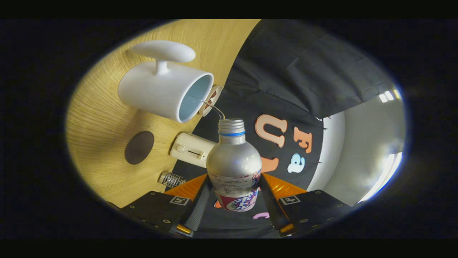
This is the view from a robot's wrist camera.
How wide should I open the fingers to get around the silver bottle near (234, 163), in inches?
Approx. 2 inches.

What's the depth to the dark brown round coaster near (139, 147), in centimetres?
Approx. 18 centimetres.

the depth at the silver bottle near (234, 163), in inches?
Approx. 4 inches.

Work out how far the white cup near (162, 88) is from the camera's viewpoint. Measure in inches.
Approx. 3 inches.

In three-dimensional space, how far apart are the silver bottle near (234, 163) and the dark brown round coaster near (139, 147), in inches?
Approx. 8 inches.

